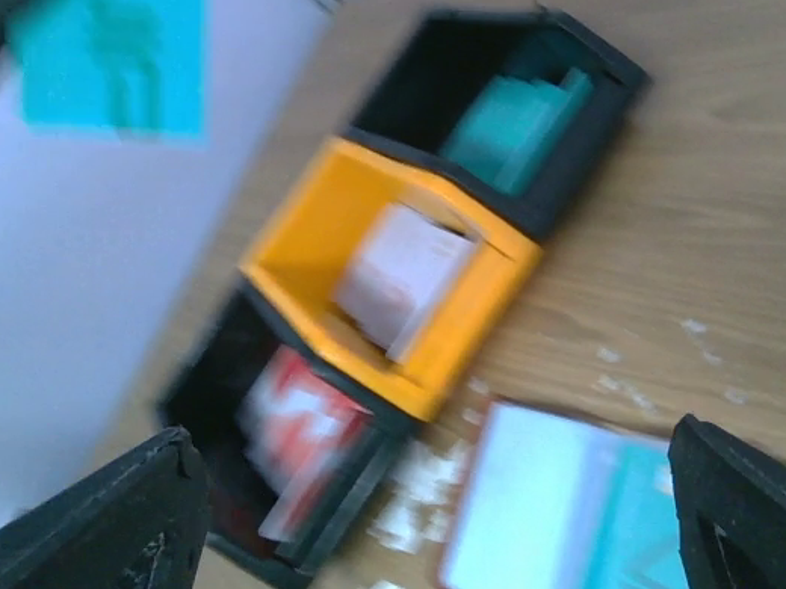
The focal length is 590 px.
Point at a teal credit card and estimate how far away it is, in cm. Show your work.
Pixel: (109, 50)
Opposite edges: (28, 14), (205, 16)
Span in the image = √((205 - 28)² + (16 - 14)²) = 177 px
Actual span ≈ 4.7 cm
Distance from the camera = focal length · actual span / span in the image = 590 · 4.7 / 177 = 15.7 cm
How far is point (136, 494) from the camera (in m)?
0.077
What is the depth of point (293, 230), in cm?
43.3
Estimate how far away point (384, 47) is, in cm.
63.1
